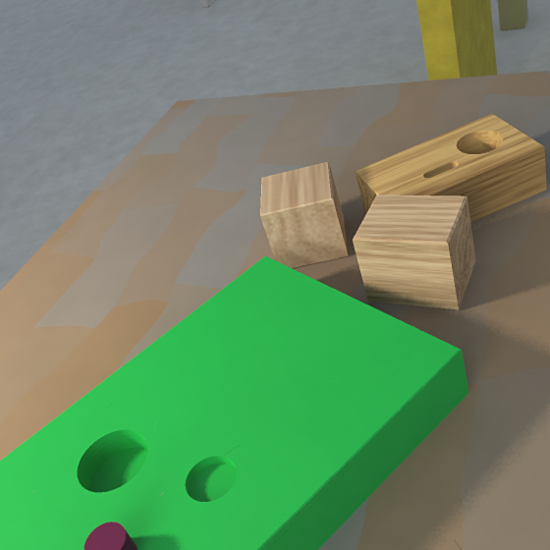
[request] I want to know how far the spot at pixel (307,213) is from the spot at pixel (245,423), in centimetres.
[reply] 13.5 cm
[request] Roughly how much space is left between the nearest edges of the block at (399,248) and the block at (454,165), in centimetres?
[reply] 0.5 cm
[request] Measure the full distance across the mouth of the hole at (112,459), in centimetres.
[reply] 3.1 cm
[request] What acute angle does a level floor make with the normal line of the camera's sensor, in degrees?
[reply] 37 degrees
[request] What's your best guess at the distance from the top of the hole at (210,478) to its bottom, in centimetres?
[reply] 0.5 cm
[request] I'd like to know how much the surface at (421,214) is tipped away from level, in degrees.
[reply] 0 degrees
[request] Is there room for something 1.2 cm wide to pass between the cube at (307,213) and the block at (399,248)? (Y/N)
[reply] Y
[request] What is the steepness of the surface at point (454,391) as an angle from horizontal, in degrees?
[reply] 90 degrees
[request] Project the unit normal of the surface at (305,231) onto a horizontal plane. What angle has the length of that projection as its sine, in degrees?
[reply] 90 degrees
